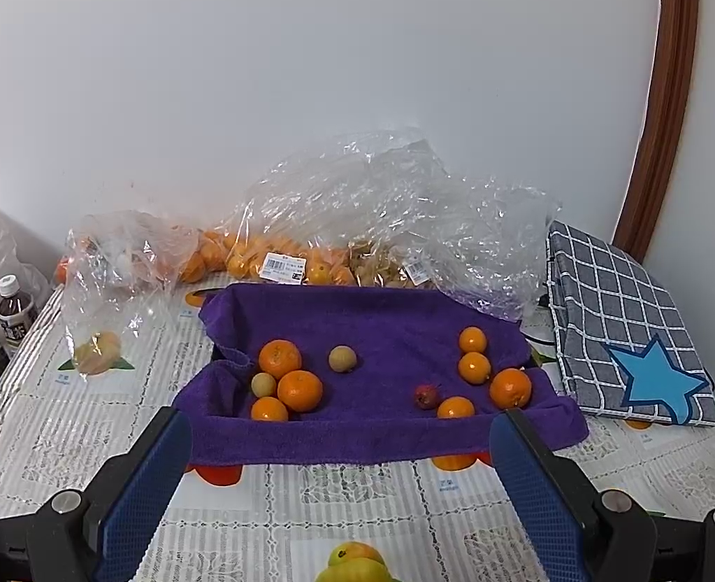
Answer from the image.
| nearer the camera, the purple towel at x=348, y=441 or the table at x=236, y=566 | table |
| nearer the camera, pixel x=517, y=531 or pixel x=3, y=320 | pixel x=517, y=531 |
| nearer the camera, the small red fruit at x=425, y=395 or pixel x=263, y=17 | small red fruit at x=425, y=395 |
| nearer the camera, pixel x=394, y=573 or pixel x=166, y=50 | pixel x=394, y=573 |
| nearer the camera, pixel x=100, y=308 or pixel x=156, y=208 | pixel x=100, y=308 |
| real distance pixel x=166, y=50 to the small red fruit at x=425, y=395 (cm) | 54.7 |
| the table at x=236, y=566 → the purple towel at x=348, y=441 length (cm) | 13.6 |
